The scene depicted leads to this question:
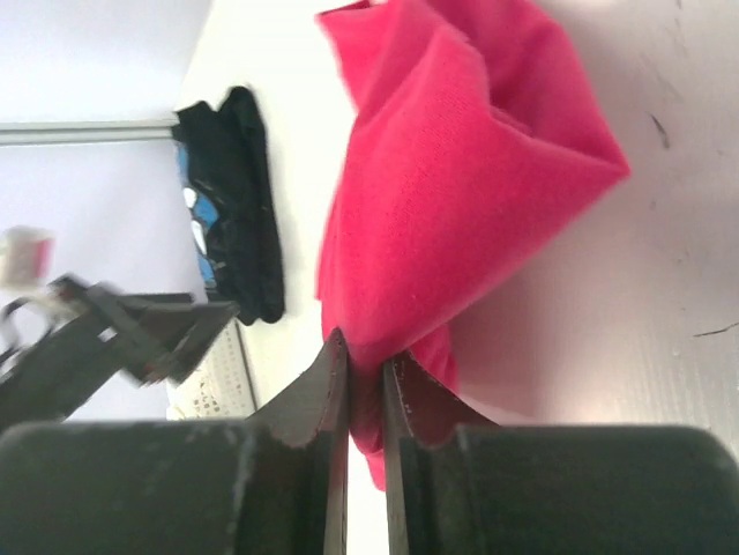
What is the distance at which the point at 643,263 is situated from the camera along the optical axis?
0.163 m

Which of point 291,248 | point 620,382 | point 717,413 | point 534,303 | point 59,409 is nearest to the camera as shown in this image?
point 717,413

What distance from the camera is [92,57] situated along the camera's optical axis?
1.907ft

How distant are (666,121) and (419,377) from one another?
12.5 cm

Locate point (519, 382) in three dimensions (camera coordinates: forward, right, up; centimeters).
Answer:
(22.6, 7.5, -5.0)

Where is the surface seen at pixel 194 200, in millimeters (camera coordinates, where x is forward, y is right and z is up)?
(579, -228, 107)

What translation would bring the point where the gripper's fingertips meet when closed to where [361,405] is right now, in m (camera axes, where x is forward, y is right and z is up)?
(-0.025, -0.001, -0.016)

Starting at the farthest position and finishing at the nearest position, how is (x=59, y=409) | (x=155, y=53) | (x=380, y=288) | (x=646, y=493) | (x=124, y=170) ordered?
(x=124, y=170) → (x=155, y=53) → (x=59, y=409) → (x=380, y=288) → (x=646, y=493)

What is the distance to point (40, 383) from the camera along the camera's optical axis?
0.333m

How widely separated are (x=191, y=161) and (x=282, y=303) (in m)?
0.191

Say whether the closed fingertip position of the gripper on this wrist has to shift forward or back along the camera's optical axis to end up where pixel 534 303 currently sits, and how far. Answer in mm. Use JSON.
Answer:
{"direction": "forward", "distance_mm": 60}

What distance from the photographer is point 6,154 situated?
0.751 metres

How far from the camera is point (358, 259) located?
0.406 feet

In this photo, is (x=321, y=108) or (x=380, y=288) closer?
(x=380, y=288)

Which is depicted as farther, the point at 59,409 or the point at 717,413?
the point at 59,409

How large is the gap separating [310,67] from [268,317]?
26.5cm

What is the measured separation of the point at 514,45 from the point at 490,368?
0.155 meters

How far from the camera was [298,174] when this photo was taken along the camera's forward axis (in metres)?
0.406

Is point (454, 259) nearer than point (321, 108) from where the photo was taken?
Yes

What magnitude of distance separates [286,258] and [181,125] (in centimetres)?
19.0

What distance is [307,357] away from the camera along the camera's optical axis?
1.561 feet

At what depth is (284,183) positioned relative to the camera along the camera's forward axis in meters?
0.436

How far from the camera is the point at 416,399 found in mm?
87

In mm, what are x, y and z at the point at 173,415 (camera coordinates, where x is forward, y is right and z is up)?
(820, -361, -241)

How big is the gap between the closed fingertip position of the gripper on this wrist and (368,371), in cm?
3.0

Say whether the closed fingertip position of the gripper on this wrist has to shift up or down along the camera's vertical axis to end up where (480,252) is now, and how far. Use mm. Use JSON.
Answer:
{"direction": "up", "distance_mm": 26}
